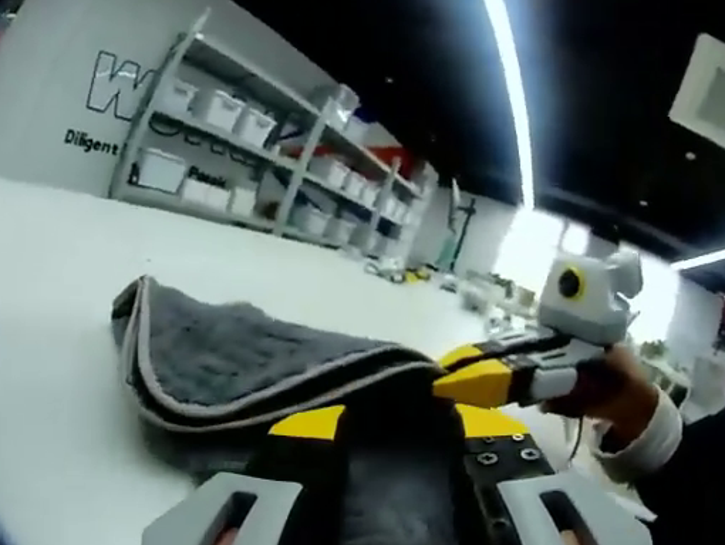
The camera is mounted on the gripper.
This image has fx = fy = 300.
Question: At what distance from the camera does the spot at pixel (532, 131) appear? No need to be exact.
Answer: 126 inches

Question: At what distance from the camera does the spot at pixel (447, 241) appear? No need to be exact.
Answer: 93 inches

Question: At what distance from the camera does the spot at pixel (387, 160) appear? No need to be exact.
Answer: 189 inches

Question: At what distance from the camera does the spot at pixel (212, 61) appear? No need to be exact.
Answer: 69 inches

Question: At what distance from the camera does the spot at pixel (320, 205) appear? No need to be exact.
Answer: 159 inches

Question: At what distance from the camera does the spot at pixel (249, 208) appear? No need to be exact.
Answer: 104 inches

